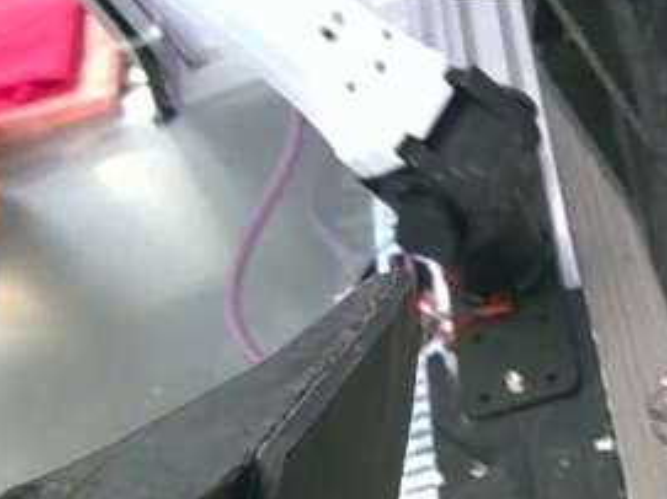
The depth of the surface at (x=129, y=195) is 858 millimetres.
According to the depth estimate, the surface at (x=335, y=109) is 527 millimetres from the camera.
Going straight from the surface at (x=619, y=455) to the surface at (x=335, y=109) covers 232 millimetres.
